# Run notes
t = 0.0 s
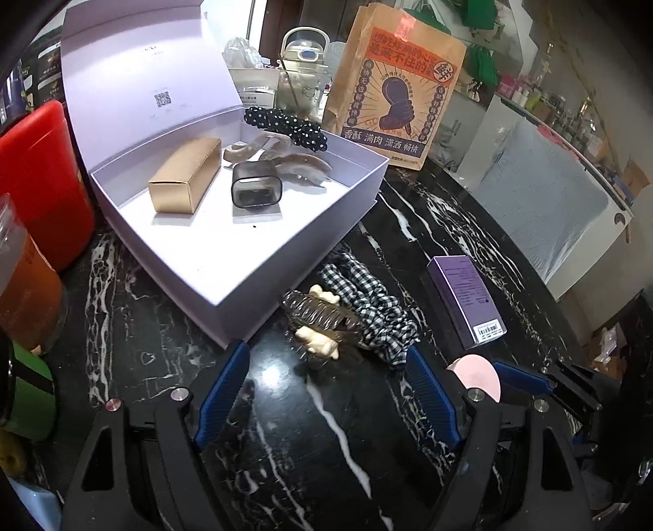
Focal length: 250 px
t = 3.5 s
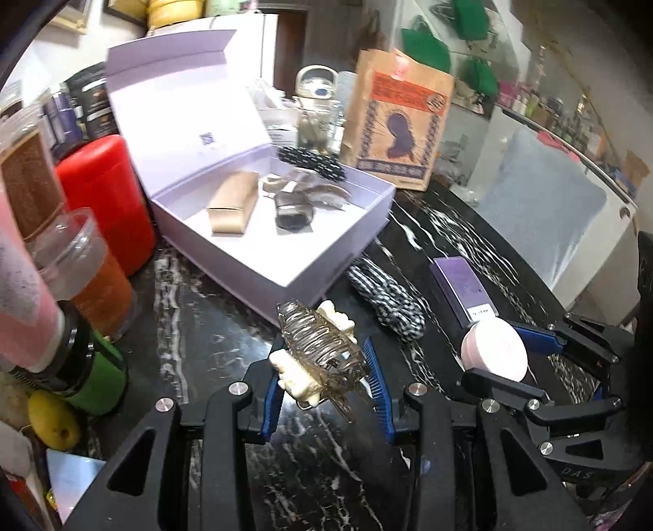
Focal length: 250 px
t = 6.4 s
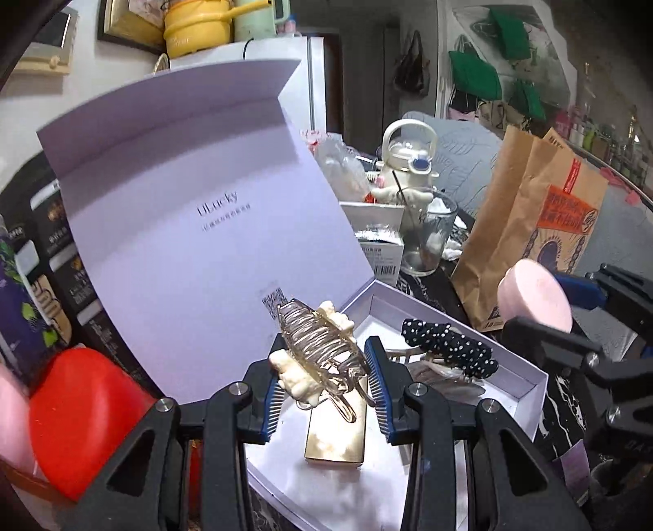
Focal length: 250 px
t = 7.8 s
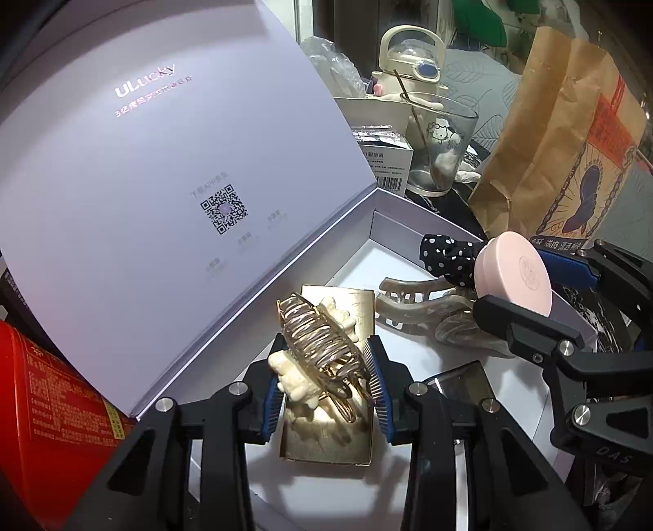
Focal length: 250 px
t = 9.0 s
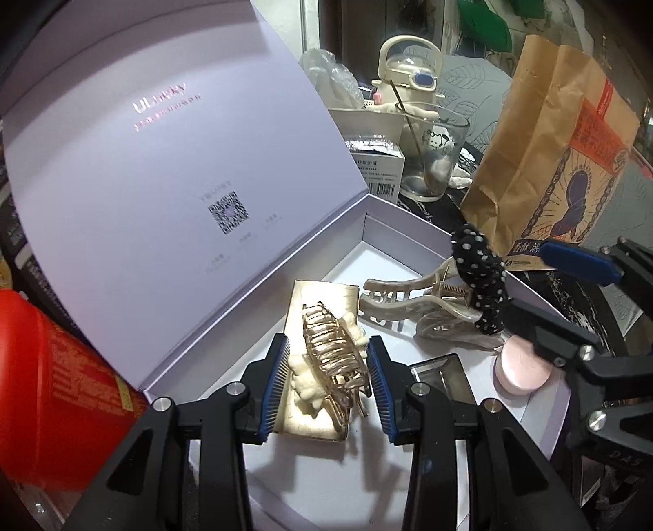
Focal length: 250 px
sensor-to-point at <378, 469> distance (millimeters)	127
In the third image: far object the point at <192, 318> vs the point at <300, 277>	point at <300, 277>
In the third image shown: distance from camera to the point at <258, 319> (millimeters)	182
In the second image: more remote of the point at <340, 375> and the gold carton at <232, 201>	gold carton at <232, 201>
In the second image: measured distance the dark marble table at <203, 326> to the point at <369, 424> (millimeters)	164
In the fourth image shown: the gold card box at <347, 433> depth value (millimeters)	101
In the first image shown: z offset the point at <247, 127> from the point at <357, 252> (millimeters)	70
